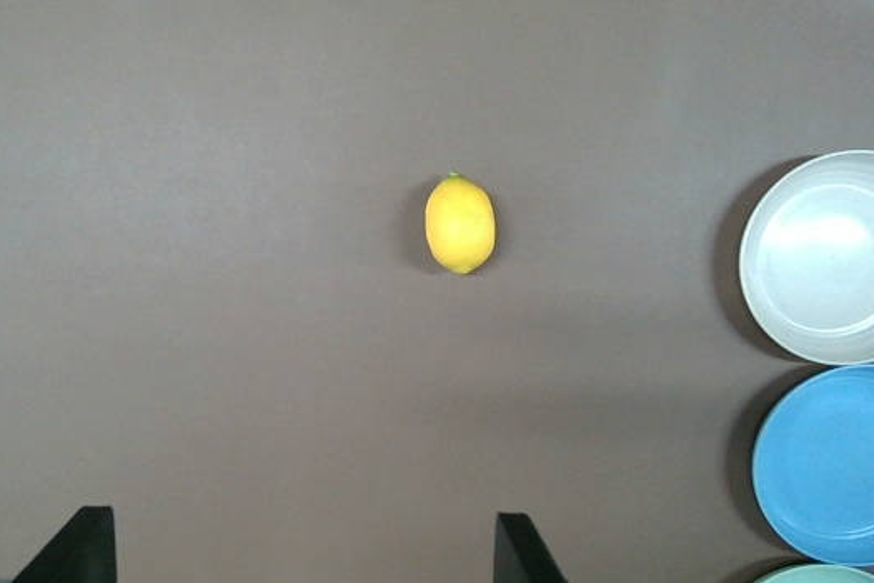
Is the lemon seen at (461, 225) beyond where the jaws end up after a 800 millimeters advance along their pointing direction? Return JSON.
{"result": false}
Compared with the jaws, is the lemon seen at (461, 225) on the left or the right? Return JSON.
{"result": "right"}
